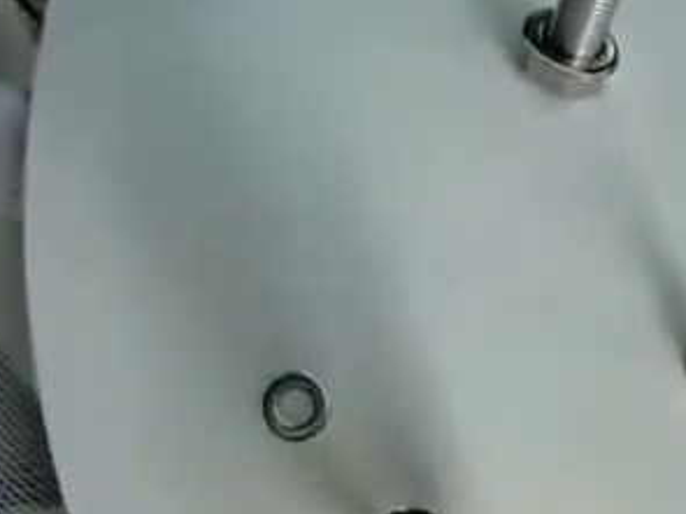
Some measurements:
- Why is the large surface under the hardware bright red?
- It isn't red; the surface is a pale grey or whitish colour.
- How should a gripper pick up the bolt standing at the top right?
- Close the fingers gently around its upright shaft and lift straight up.
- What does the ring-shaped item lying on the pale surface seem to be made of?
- It seems to be made of shiny, silvery metal.
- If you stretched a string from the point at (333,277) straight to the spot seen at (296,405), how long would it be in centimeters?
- Roughly 3.9 cm.
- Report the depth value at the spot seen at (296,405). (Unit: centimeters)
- Roughly 13.3 cm.
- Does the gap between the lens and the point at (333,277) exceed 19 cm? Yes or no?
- No.
